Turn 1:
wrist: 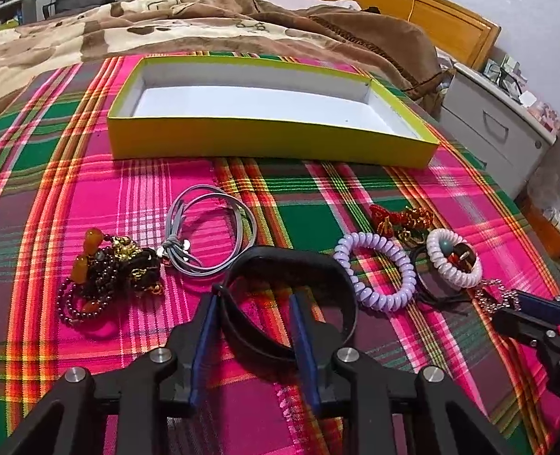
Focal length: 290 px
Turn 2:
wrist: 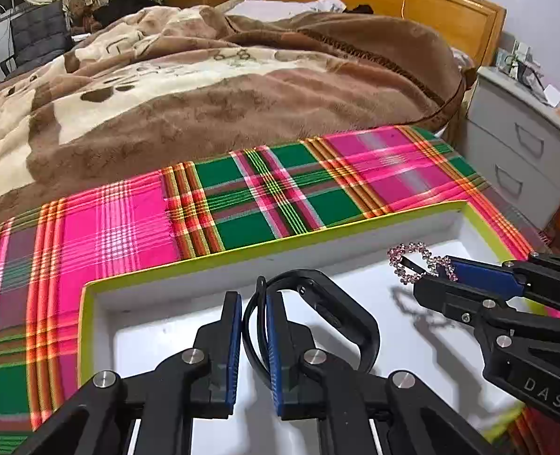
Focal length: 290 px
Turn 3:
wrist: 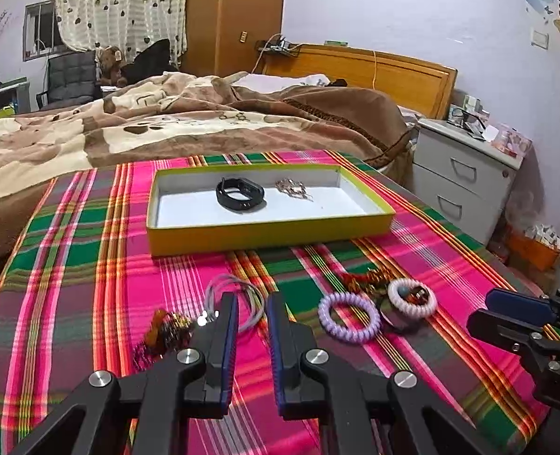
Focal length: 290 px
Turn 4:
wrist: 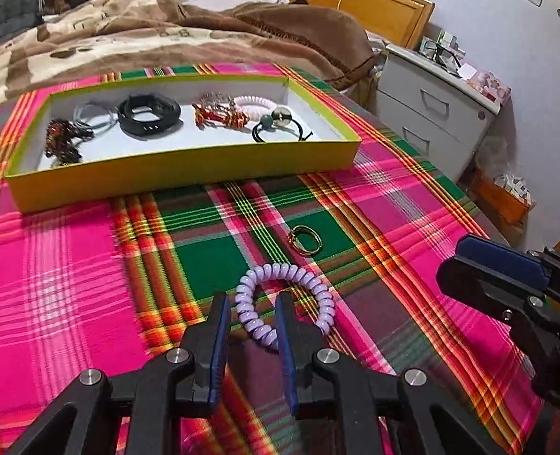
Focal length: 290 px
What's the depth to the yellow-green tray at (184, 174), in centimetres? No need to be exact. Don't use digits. Nineteen centimetres
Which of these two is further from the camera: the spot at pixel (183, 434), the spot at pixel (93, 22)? The spot at pixel (93, 22)
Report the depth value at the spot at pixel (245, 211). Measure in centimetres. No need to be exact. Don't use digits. Nineteen centimetres
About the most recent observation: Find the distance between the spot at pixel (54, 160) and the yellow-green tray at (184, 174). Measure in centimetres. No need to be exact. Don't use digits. Thirteen centimetres
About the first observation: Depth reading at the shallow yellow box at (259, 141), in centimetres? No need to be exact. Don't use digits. Twenty centimetres
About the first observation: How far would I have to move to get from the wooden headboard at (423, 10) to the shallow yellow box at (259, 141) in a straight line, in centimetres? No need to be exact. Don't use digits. One hundred forty-five centimetres
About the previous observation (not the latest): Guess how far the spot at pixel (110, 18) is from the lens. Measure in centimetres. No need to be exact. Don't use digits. One hundred seventy centimetres
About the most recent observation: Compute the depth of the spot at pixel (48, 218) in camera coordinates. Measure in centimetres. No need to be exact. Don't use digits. Fifteen centimetres
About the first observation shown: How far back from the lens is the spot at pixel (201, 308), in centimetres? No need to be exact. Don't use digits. Ten centimetres
